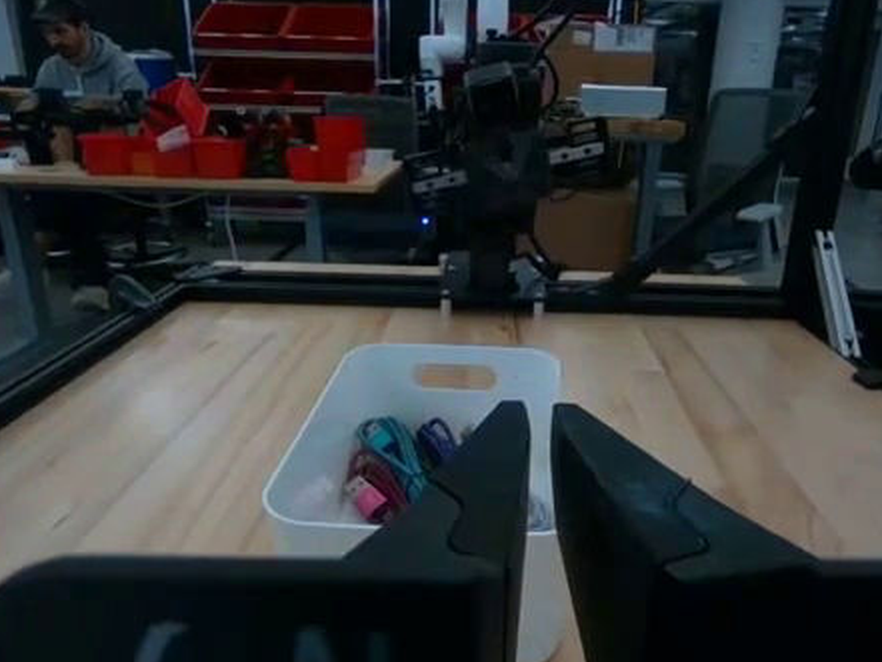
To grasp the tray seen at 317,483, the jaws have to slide left.
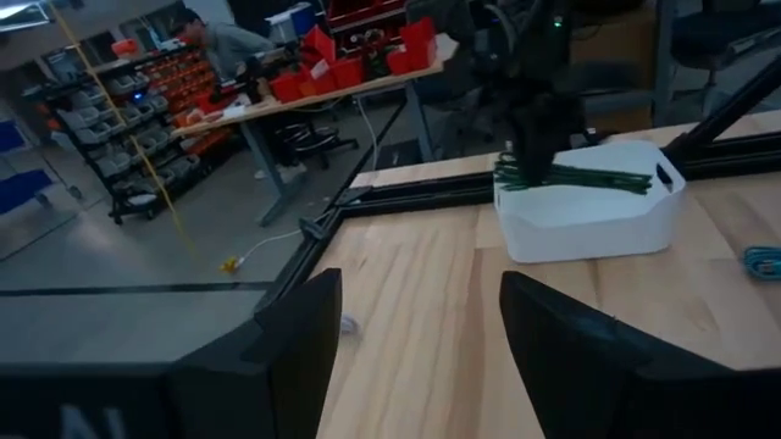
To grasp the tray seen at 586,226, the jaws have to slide right.
